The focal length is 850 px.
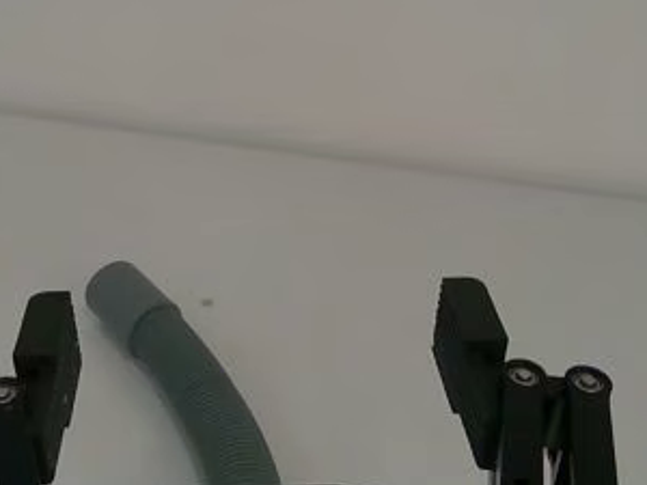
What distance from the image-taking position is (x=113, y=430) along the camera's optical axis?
0.987ft

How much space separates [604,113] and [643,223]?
0.198 ft

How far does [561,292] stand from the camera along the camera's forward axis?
1.266 feet

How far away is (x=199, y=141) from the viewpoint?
50.0 centimetres

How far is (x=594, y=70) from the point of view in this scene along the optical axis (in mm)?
442

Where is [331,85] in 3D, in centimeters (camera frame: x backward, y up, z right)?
(-47.8, 8.9, 0.4)

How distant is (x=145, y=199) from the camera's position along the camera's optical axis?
0.437 m

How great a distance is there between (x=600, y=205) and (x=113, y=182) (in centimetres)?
25.5

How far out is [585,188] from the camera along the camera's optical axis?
47.6 cm

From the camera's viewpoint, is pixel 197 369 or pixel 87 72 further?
pixel 87 72

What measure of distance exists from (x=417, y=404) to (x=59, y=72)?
1.052 ft

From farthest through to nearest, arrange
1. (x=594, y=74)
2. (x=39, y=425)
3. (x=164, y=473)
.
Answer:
(x=594, y=74)
(x=164, y=473)
(x=39, y=425)

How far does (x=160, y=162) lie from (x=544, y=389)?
0.347m

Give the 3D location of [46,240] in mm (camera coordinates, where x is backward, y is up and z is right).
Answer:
(-400, 1, -134)

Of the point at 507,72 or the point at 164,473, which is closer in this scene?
the point at 164,473

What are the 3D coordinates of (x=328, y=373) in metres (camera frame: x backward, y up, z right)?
(-0.334, -0.051, 0.001)

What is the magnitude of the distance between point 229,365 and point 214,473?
69mm

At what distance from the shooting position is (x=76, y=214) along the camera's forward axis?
0.422 m

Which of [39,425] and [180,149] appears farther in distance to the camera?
[180,149]

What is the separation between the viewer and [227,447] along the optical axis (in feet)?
0.900

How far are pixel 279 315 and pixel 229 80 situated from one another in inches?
7.23

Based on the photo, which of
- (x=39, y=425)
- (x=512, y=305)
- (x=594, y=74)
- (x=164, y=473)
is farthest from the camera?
(x=594, y=74)

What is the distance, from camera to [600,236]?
0.427m
